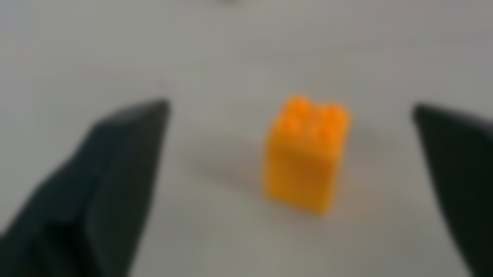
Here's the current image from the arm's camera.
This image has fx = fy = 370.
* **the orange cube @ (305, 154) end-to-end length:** 4.8cm.
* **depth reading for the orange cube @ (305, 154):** 15.2cm.
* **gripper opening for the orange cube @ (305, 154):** 3.2cm.
